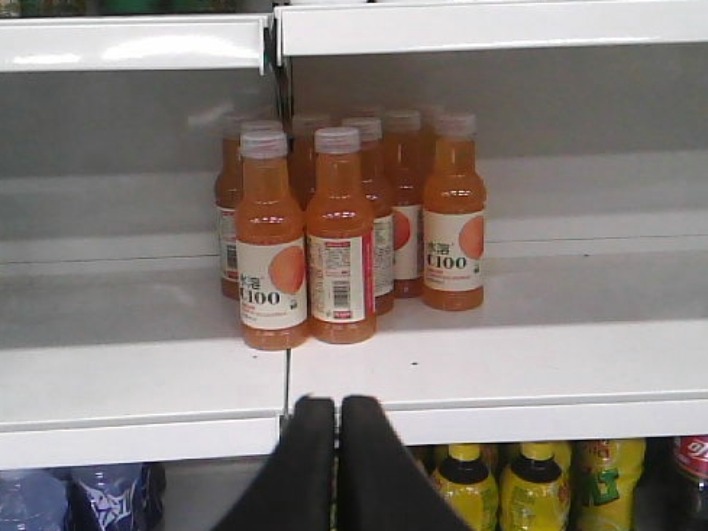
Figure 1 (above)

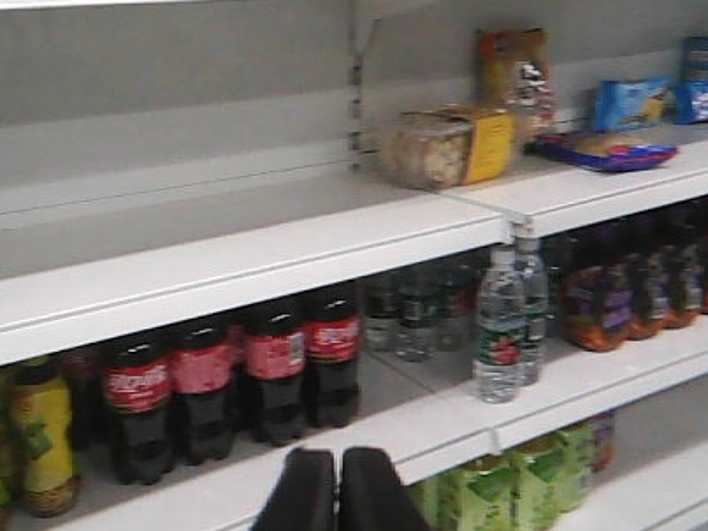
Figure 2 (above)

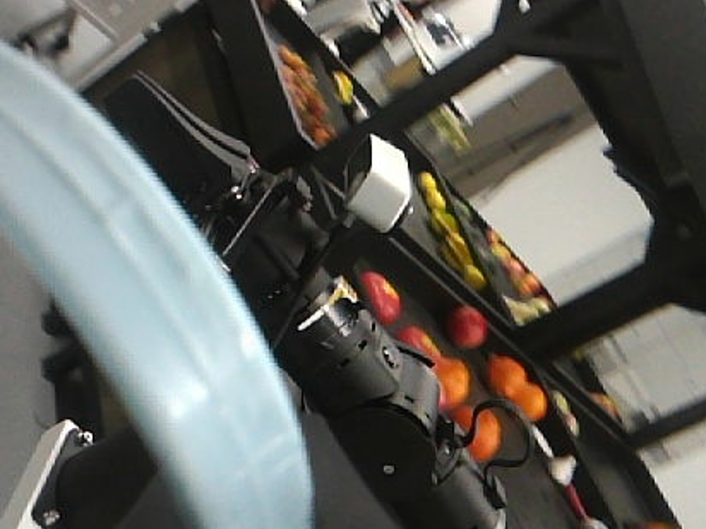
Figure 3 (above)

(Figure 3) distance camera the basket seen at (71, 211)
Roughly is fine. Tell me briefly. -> I'd estimate 79 mm.
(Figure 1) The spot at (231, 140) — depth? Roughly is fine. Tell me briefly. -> Looks like 725 mm.
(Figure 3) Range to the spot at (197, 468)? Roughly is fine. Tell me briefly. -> That's 79 mm.
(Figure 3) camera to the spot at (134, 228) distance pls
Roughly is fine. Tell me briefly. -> Its depth is about 81 mm.
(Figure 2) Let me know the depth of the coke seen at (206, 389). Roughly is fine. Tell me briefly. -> Depth: 1048 mm.
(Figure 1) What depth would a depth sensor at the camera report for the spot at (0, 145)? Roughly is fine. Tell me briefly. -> Around 813 mm.
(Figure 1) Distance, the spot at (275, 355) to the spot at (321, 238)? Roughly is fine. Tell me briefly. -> My estimate is 116 mm.
